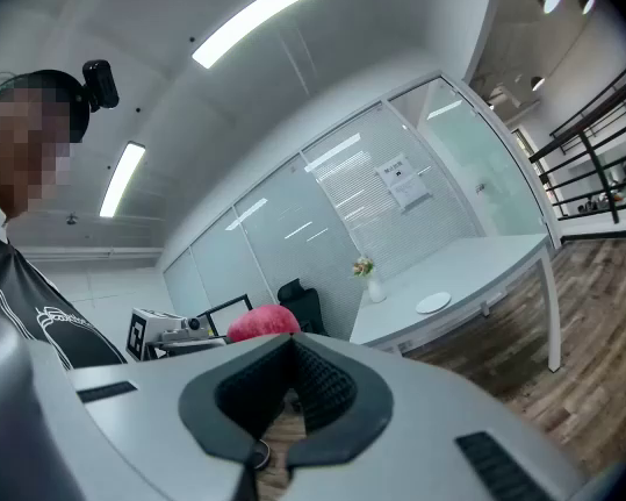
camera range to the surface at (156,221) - 2.8 m
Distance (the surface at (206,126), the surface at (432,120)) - 3.0 m
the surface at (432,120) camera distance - 1.4 m
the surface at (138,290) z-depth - 2.4 m
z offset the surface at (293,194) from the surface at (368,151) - 0.3 m
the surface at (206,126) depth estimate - 2.0 m
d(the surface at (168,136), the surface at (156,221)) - 1.8 m
